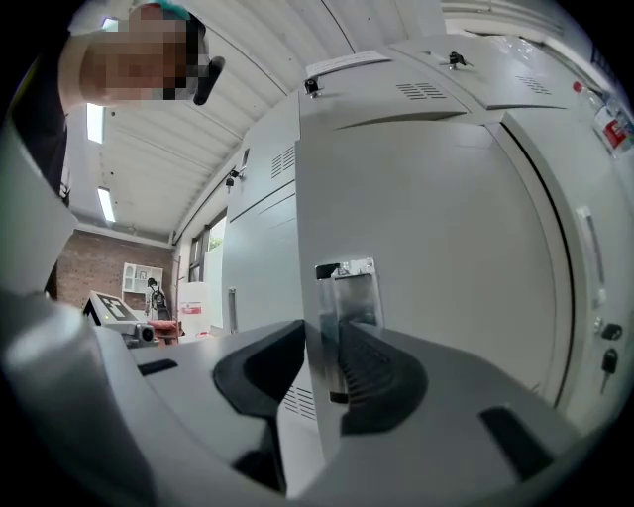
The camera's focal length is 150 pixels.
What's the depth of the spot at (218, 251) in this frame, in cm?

232.2 cm

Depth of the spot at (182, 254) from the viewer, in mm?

2941 mm

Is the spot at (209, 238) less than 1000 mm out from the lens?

no

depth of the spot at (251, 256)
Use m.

0.289 m

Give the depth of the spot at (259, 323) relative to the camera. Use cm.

24.6 cm

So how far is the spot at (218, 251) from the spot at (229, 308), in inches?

100.1 in

